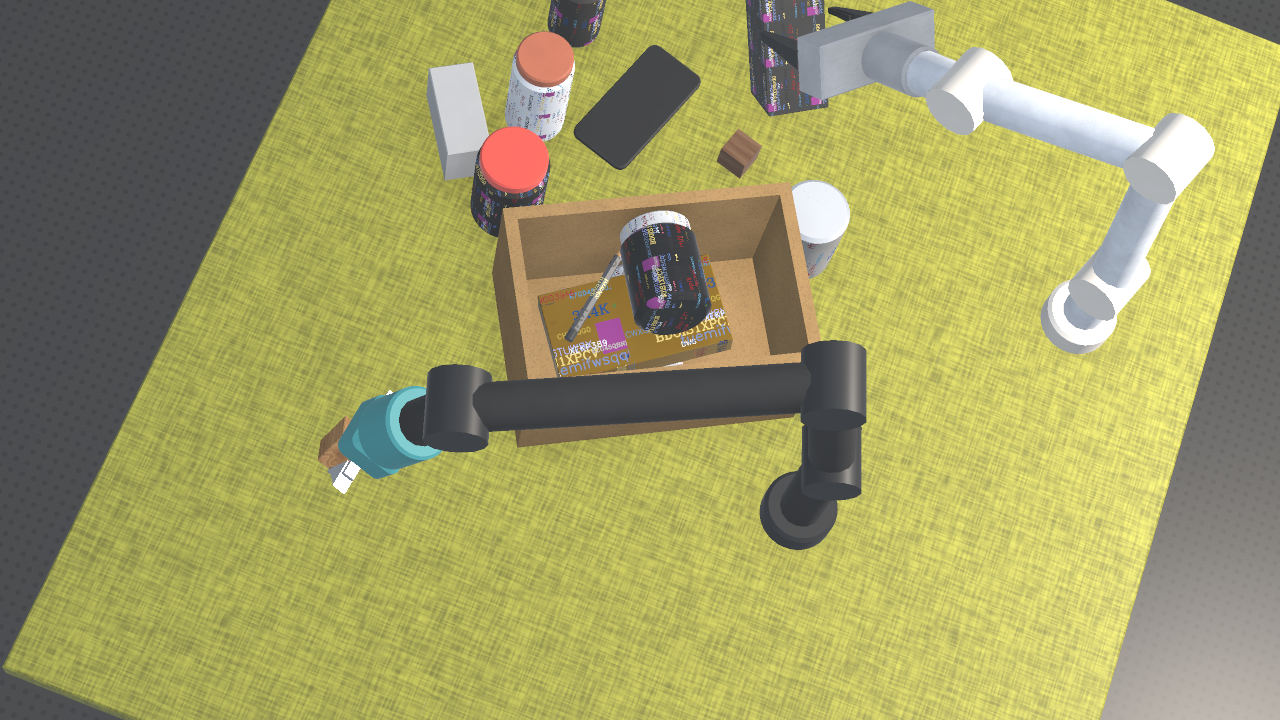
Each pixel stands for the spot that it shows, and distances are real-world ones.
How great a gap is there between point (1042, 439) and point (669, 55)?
1.964 ft

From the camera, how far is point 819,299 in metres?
2.493

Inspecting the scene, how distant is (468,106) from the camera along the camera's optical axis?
244.7 cm

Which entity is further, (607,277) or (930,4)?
(930,4)

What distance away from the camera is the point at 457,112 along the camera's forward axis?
244.3cm

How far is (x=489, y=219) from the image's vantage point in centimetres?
243.1

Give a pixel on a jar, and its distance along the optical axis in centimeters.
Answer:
(540,84), 238.6 centimeters

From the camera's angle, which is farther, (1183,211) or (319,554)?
(1183,211)

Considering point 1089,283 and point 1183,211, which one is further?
point 1183,211

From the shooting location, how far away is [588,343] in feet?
7.654

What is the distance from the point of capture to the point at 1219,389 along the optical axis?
10.574 ft

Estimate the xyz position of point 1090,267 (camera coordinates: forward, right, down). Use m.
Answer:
(2.388, 0.474, -0.097)

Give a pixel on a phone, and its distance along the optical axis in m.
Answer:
[637,107], 2.538 m

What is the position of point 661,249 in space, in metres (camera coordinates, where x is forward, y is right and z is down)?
(2.277, 0.022, -0.111)

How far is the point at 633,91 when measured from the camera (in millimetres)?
2544

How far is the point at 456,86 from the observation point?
2.454m

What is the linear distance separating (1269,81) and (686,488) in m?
0.871

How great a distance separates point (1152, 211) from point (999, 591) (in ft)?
1.460

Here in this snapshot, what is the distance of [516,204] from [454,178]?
132 mm
